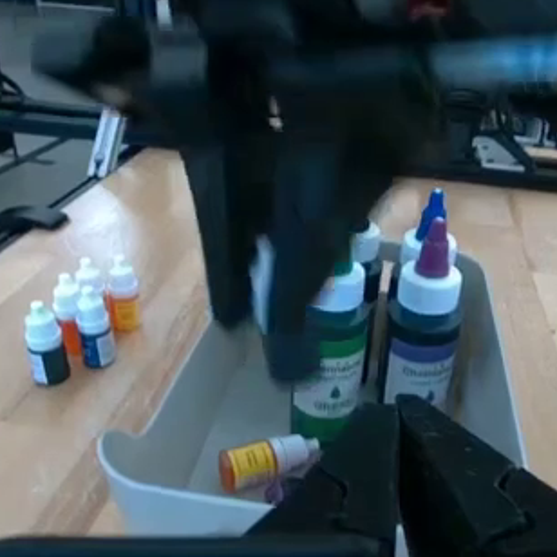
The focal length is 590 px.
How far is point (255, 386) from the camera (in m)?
0.34
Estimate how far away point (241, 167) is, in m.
0.17
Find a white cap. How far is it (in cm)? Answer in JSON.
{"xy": [42, 331], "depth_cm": 31.1}
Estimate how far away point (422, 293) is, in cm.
25.6
